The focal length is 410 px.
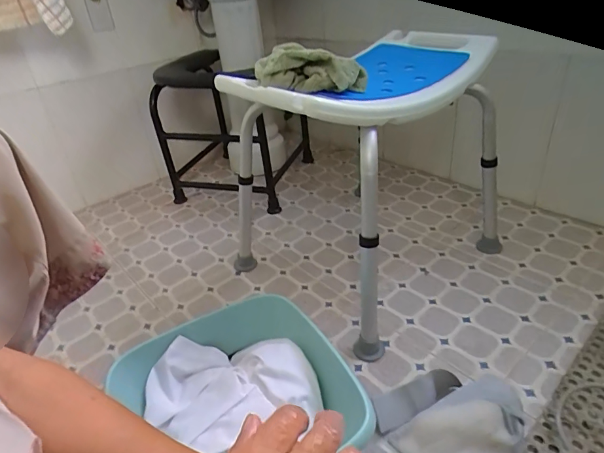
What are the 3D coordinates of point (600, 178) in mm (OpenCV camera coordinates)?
(886, -143, 1223)

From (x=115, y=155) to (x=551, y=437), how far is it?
1483 millimetres

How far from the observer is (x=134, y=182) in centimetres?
149.5

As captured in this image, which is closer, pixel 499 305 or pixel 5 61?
pixel 499 305

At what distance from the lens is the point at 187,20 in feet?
5.067

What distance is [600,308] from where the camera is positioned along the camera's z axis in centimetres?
79.5

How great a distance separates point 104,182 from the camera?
1501 millimetres

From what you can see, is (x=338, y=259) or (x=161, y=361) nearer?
(x=161, y=361)

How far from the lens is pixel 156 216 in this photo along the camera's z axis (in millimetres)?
1300

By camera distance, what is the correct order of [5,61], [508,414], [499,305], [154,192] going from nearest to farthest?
[508,414], [499,305], [5,61], [154,192]

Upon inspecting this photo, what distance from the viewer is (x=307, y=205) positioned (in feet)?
4.070

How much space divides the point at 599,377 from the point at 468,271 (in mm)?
312

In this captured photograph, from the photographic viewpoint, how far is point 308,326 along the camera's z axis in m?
0.665

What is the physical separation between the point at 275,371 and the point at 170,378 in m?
0.174

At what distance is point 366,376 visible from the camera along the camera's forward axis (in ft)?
2.340

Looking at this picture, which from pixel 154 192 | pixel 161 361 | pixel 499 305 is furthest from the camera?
pixel 154 192

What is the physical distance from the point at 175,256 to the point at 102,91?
74.3 cm

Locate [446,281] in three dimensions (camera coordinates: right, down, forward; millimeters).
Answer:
(317, 120, 902)

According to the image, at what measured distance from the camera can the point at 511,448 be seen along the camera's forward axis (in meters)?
0.544

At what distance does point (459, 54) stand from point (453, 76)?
0.186 m

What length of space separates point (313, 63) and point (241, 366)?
50.1cm

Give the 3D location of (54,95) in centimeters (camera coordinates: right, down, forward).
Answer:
(-84.9, -45.0, 141.5)

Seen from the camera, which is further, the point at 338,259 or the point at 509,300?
the point at 338,259
